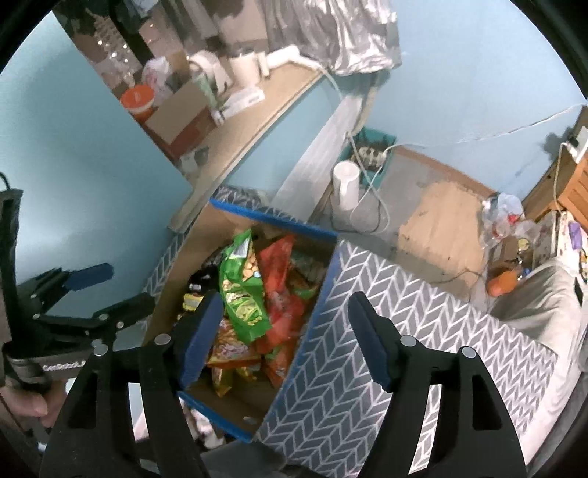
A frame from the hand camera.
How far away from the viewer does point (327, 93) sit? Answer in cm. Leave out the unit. 78.5
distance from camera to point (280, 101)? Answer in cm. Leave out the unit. 56.0
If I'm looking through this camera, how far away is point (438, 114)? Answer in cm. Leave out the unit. 82.8
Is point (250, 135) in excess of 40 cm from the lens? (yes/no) yes
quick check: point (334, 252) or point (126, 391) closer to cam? point (126, 391)
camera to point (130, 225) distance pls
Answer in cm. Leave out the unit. 37.6
